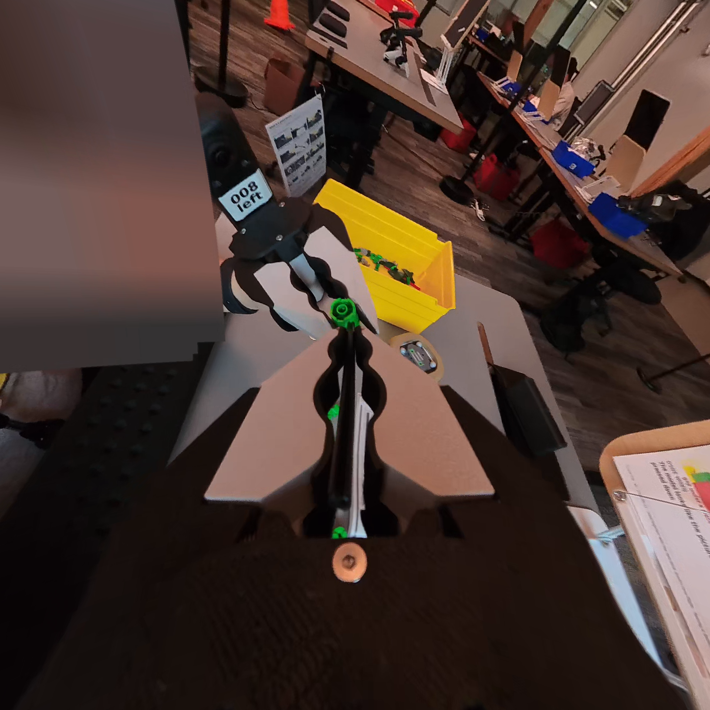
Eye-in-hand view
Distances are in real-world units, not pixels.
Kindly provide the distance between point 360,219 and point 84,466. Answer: The estimated distance from point 84,466 to point 360,219 is 0.57 metres.
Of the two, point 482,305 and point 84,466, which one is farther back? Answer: Of point 482,305 and point 84,466, the one with the larger depth is point 482,305.
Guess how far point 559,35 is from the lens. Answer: Point 559,35 is at a depth of 2.14 metres.
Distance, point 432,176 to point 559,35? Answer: Taking depth into account, point 432,176 and point 559,35 are 1.25 metres apart.
